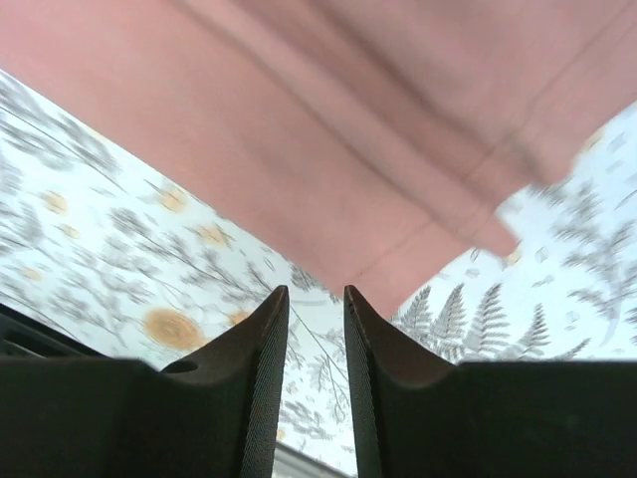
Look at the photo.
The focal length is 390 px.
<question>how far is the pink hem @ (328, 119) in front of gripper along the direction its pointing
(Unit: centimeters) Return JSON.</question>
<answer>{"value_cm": 7.0}</answer>
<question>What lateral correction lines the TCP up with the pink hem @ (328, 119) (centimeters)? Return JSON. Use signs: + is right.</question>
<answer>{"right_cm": 0.5}</answer>
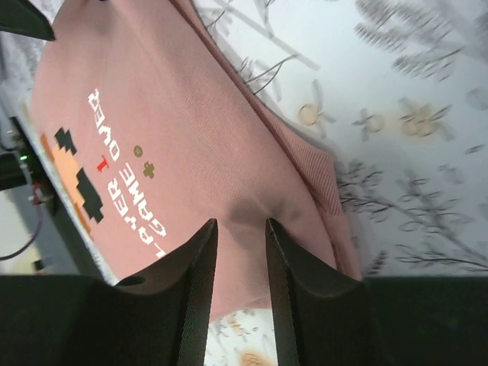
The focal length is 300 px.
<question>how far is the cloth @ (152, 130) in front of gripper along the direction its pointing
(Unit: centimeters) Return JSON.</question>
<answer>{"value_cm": 6.0}</answer>
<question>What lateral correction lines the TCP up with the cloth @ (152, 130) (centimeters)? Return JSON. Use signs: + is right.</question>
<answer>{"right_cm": -5.4}</answer>
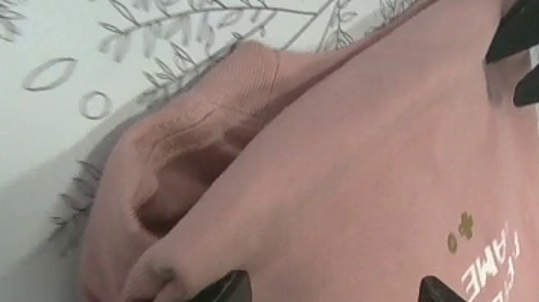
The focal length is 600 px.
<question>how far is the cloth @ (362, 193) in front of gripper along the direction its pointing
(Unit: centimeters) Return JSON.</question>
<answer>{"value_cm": 4.1}</answer>
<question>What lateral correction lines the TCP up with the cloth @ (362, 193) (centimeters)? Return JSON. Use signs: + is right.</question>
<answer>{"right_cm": 1.0}</answer>
